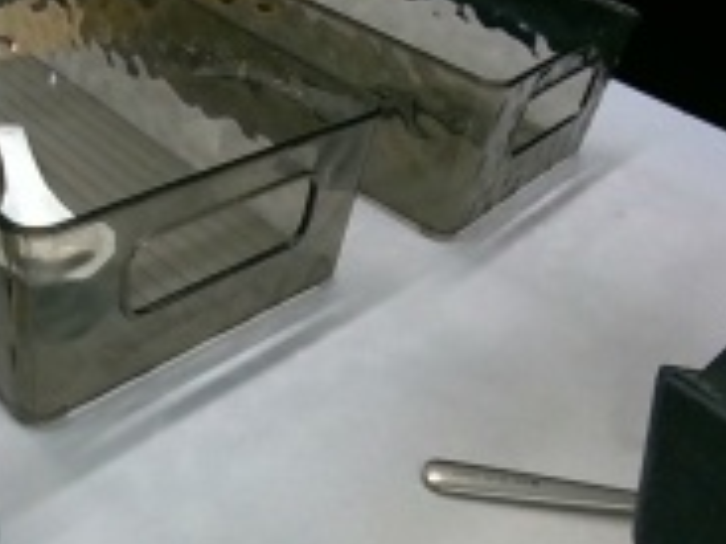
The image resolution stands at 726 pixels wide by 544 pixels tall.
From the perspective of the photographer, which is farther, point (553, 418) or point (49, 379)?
point (553, 418)

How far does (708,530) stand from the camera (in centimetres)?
8.5

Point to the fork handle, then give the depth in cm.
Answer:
(533, 486), 29.0 cm

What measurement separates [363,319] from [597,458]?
100 mm

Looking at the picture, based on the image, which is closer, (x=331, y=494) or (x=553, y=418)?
(x=331, y=494)

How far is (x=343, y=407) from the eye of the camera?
0.301m

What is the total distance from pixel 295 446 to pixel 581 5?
0.310 meters

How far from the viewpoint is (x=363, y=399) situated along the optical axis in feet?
1.008

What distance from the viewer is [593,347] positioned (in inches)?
14.35

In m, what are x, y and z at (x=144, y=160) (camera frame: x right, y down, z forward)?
(-0.102, -0.051, 0.396)

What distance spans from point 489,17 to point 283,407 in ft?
1.000

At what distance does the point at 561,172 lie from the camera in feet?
1.582

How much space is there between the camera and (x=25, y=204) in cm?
32.5

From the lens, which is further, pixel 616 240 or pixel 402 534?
pixel 616 240

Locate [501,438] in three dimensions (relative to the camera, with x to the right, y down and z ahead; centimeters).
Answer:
(4.8, 5.9, 30.8)

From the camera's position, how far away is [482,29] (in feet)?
1.697

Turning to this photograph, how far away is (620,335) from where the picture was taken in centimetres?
37.6

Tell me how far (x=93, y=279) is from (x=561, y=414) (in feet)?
0.588
